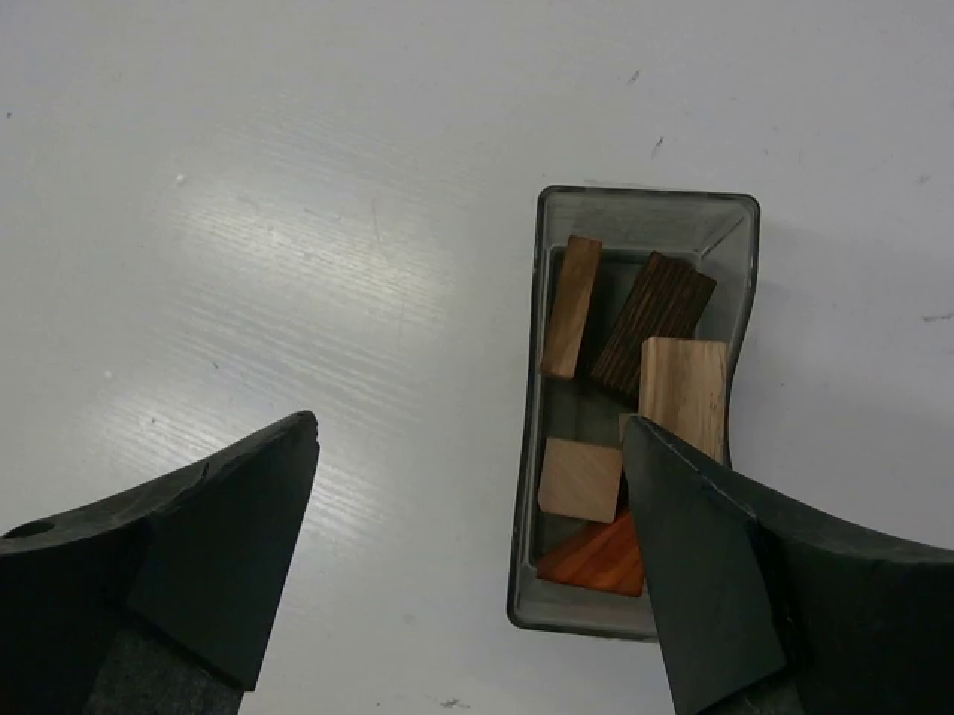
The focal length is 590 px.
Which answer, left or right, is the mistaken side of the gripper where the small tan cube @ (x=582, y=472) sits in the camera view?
Left.
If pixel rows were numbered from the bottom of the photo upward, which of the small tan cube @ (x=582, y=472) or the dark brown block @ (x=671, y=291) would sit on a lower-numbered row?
The small tan cube.
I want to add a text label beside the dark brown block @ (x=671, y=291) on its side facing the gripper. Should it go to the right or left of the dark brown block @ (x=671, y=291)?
Left.
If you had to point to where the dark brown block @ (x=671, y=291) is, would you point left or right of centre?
Right.
